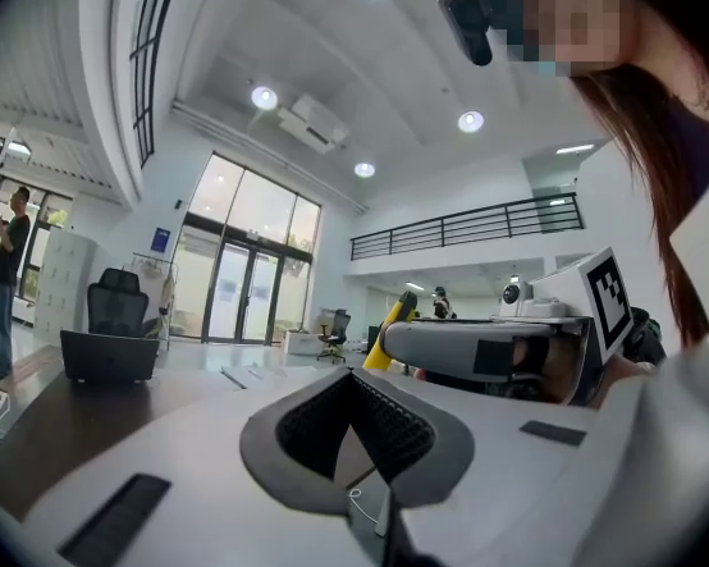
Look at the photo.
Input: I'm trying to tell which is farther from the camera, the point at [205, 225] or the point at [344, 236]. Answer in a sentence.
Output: That's the point at [344, 236].
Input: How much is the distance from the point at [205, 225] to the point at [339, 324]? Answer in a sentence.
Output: My estimate is 11.8 ft.
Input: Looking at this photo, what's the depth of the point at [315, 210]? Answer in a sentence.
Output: It's roughly 17.6 ft from the lens.
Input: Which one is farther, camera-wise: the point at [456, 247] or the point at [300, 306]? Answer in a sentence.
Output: The point at [300, 306] is the more distant one.
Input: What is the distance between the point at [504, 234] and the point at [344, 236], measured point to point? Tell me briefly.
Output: About 14.0 ft apart.
